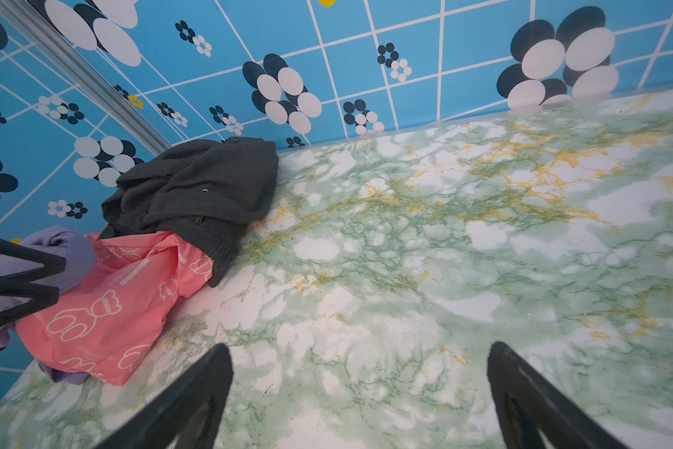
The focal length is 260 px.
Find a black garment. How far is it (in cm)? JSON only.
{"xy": [201, 190], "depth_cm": 43.3}
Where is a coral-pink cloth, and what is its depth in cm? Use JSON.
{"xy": [94, 334], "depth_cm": 31.0}
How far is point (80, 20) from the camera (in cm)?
55.6
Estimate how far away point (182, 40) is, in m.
0.54
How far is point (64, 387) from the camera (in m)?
0.43
